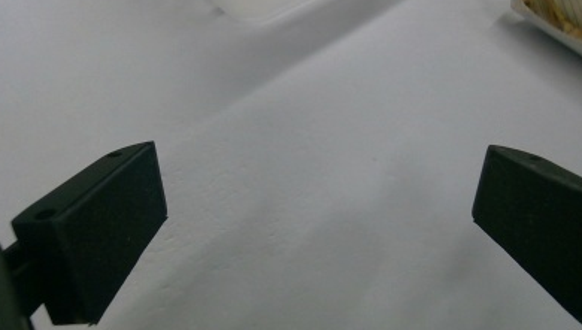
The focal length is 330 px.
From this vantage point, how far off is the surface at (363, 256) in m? Around 0.122 metres
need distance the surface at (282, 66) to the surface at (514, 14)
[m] Around 0.140 metres
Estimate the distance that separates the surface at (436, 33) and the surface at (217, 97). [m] Around 0.126 metres
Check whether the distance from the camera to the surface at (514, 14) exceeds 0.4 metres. Nope
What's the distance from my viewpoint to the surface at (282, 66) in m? Around 0.171 metres
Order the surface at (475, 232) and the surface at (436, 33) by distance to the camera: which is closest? The surface at (475, 232)
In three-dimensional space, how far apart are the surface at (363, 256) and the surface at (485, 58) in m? Around 0.127 metres
